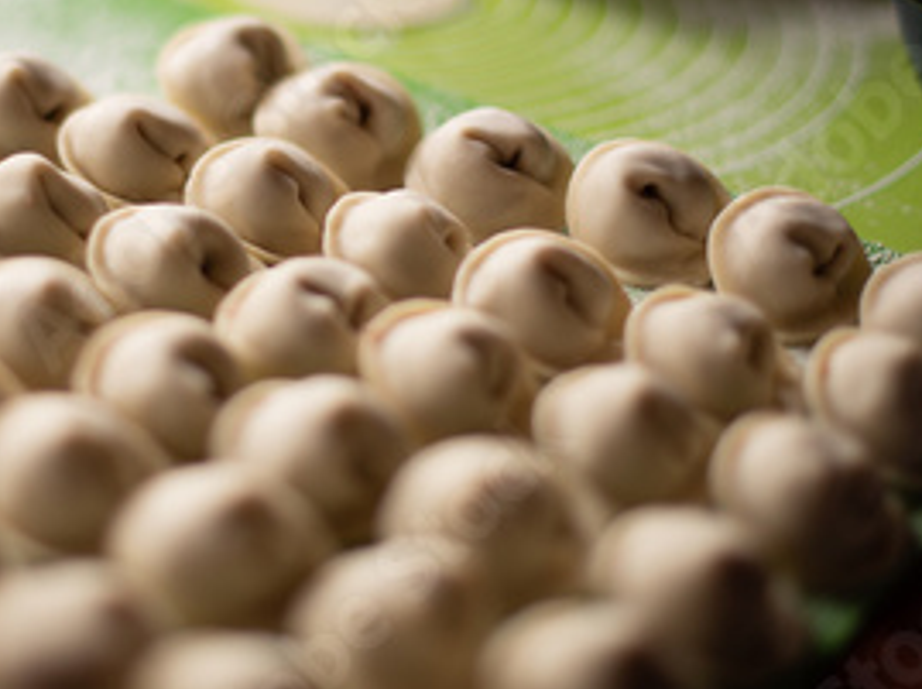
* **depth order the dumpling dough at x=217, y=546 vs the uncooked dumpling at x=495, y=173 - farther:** The uncooked dumpling.
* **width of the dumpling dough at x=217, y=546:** 4.2 centimetres.
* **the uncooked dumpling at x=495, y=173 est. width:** 3.5 centimetres.
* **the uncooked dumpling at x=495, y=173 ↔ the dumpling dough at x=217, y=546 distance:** 14.9 centimetres.
